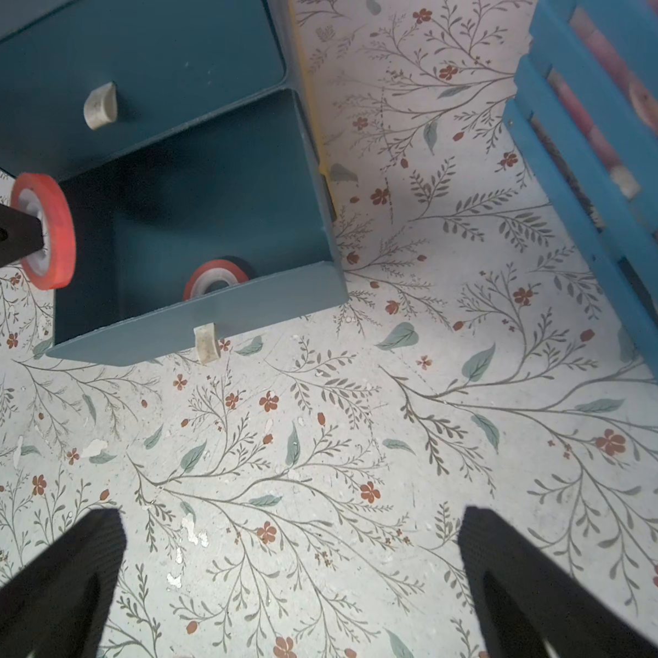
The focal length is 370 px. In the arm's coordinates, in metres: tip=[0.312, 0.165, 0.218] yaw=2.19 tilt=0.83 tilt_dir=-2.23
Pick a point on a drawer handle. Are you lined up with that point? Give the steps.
Drawer handle: pixel (99, 108)
Going straight down, the gripper lands at: (372, 480)
Error right in the image ≈ -0.105 m
Error up in the image ≈ 0.171 m
Image right, in the arm's axes = (cos(yaw), sin(yaw)) = (cos(2.19), sin(2.19)) = (-0.580, 0.814)
Image up, in the arm's axes = (-sin(yaw), cos(yaw)) = (-0.814, -0.580)
Move = error right × image right + error up × image up = -0.105 × (-0.580, 0.814) + 0.171 × (-0.814, -0.580) = (-0.078, -0.185) m
New position = tip + move = (0.312, 0.165) + (-0.078, -0.185) = (0.234, -0.020) m
Distance to move = √((-0.078)² + (-0.185)²) = 0.201 m
Lined up (within 0.02 m)? 0.201 ≥ 0.02, so no
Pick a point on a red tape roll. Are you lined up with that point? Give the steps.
Red tape roll: pixel (37, 197)
Going straight down, the gripper lands at: (372, 480)
Error right in the image ≈ -0.150 m
Error up in the image ≈ 0.138 m
Image right, in the arm's axes = (cos(yaw), sin(yaw)) = (cos(2.19), sin(2.19)) = (-0.580, 0.814)
Image up, in the arm's axes = (-sin(yaw), cos(yaw)) = (-0.814, -0.580)
Move = error right × image right + error up × image up = -0.150 × (-0.580, 0.814) + 0.138 × (-0.814, -0.580) = (-0.025, -0.202) m
New position = tip + move = (0.312, 0.165) + (-0.025, -0.202) = (0.287, -0.037) m
Distance to move = √((-0.025)² + (-0.202)²) = 0.204 m
Lined up (within 0.02 m)? 0.204 ≥ 0.02, so no
